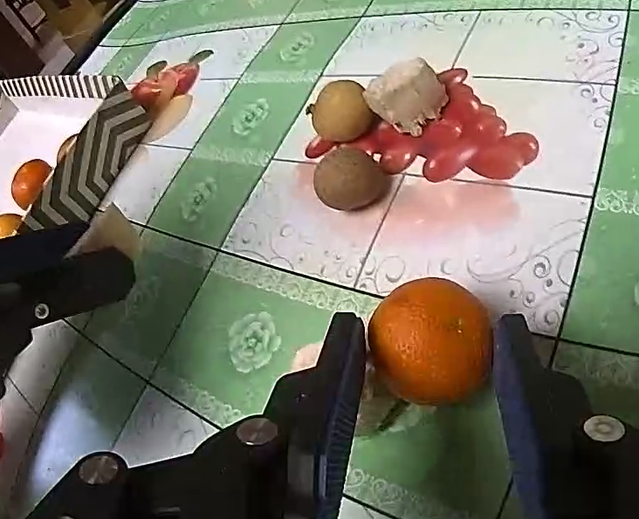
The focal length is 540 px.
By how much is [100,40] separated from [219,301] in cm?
36.5

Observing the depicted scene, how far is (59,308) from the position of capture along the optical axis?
0.160m

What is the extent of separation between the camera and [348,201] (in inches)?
7.15

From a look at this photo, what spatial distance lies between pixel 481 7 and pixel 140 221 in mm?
193

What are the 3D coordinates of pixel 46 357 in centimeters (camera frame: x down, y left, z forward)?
(5.1, 13.7, 24.0)

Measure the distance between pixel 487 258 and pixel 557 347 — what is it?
1.43 inches

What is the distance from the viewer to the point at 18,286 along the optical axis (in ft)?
0.488

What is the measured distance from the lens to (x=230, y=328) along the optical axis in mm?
193

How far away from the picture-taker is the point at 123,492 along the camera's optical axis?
73 mm

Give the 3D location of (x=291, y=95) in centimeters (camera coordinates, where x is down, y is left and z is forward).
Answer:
(-7.8, 1.5, 24.9)

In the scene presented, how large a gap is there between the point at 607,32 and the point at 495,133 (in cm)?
6.6

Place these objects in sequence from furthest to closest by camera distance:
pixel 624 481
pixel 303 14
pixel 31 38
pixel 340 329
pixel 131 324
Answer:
pixel 31 38 > pixel 303 14 > pixel 131 324 > pixel 340 329 > pixel 624 481

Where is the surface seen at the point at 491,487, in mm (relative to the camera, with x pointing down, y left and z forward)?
(59, -41, 124)

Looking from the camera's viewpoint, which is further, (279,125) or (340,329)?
(279,125)

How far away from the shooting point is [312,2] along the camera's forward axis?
29.1 centimetres

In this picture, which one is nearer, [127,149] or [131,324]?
[131,324]

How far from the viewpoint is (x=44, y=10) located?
6.861 ft

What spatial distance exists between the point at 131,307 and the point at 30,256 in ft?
0.180

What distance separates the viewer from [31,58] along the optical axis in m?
3.391

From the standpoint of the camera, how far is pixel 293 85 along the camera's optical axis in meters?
0.252

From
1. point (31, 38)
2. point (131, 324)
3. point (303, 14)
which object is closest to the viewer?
point (131, 324)

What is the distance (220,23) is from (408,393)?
301mm
